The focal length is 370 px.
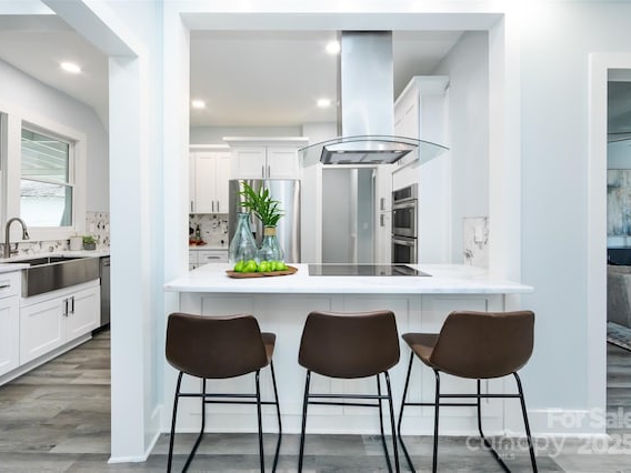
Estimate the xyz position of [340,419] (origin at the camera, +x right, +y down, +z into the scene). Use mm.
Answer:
(141, 1046, 2118)

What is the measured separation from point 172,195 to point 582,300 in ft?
7.88

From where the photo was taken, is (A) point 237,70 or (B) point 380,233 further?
(B) point 380,233

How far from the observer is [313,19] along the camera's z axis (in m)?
2.12

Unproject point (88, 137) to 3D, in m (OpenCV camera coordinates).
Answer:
(-2.90, -1.27, 4.64)

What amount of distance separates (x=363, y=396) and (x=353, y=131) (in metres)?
1.61

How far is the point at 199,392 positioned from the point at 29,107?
357 cm

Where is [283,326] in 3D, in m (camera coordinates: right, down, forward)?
(-0.18, 0.52, 2.10)

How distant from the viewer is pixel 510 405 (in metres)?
2.10

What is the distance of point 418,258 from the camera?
318 cm

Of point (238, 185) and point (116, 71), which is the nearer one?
point (116, 71)

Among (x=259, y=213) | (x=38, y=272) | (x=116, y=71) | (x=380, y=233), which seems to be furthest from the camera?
(x=380, y=233)

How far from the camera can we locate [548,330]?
7.01 feet

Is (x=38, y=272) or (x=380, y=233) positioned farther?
(x=380, y=233)

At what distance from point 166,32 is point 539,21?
211cm

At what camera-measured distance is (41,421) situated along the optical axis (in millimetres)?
2224

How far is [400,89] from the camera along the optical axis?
4.17 m

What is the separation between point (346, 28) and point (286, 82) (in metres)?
1.73

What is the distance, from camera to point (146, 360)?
74.9 inches

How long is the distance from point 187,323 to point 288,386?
0.83 metres

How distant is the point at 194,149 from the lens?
527 centimetres

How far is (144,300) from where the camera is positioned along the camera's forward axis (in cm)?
189

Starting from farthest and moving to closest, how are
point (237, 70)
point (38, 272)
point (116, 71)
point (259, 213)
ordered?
1. point (237, 70)
2. point (38, 272)
3. point (259, 213)
4. point (116, 71)
